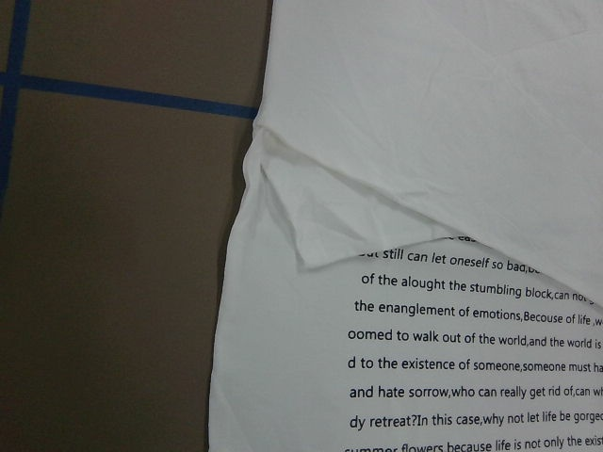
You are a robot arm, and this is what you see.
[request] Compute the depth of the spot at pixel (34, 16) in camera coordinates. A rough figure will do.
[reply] 31 centimeters
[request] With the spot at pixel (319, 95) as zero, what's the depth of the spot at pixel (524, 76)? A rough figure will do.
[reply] 8 centimeters
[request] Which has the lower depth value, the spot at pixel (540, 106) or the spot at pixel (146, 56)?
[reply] the spot at pixel (146, 56)
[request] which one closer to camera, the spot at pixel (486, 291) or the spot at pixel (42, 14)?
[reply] the spot at pixel (42, 14)
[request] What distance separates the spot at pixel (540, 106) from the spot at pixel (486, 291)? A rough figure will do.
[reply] 20 centimeters
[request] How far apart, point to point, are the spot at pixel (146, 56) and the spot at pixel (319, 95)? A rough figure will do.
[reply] 14 centimeters
